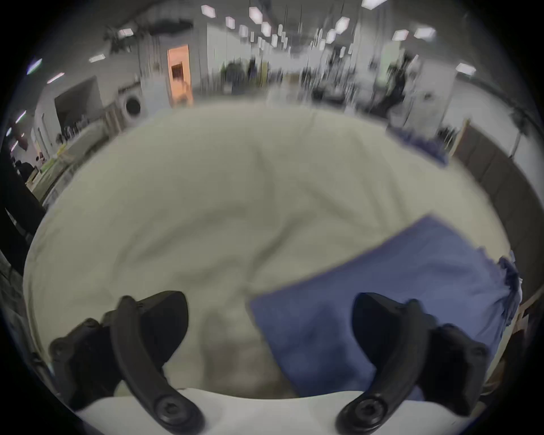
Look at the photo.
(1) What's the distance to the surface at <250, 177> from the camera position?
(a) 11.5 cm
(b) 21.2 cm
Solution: b
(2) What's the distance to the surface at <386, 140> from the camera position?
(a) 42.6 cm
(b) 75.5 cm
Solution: a
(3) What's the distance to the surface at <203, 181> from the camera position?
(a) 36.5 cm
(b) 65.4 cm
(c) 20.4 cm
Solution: c
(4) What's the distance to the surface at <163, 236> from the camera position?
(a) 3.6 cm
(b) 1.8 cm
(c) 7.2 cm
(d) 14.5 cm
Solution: d
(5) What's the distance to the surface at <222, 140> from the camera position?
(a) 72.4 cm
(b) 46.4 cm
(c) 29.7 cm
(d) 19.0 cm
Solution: c
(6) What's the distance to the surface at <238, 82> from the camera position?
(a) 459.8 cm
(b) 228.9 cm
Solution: a
